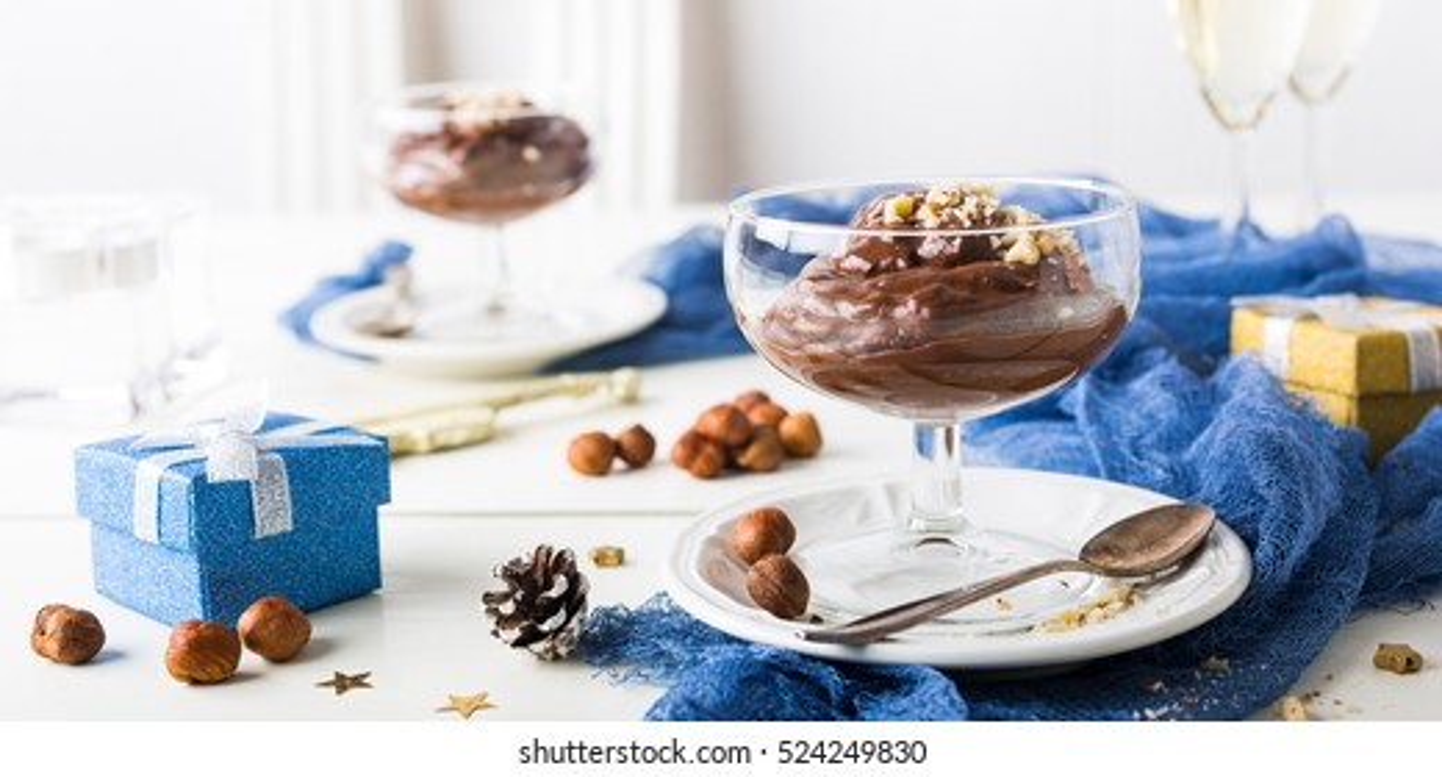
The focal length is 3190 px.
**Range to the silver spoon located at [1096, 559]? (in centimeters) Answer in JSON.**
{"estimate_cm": 85}

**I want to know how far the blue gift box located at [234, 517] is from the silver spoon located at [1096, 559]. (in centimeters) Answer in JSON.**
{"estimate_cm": 23}

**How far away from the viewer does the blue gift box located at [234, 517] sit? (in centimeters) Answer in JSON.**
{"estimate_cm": 86}

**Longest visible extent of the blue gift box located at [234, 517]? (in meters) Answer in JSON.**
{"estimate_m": 0.08}

